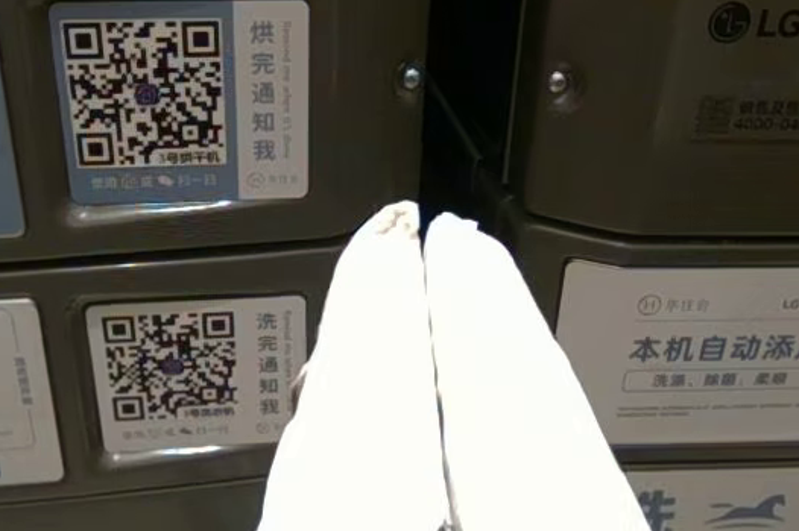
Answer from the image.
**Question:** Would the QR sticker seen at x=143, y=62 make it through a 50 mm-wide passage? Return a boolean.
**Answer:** false

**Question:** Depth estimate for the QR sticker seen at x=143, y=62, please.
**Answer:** 396 mm

